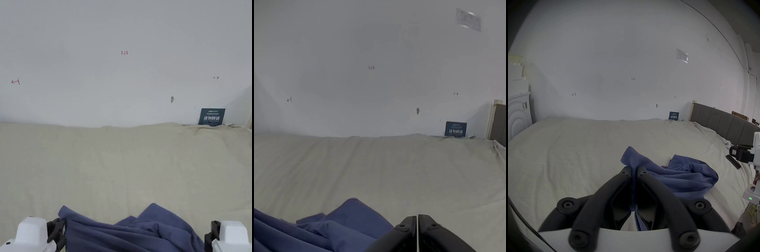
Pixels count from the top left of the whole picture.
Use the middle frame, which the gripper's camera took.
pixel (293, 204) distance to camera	35 centimeters
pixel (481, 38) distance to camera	88 centimeters
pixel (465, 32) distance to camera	88 centimeters
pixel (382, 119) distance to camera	105 centimeters
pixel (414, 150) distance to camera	72 centimeters
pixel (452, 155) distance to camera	64 centimeters
